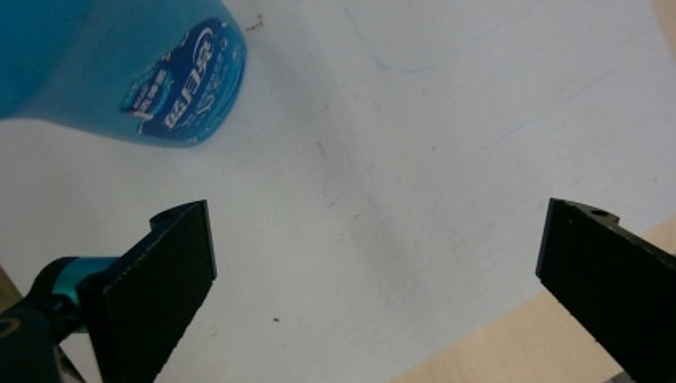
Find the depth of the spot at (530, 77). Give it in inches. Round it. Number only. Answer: 10
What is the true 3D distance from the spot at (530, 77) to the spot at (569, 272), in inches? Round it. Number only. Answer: 9
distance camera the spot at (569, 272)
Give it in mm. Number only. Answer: 87
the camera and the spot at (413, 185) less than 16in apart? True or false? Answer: True
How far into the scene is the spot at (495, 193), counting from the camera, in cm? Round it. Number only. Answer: 26
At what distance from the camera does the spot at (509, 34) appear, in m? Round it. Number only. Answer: 0.25
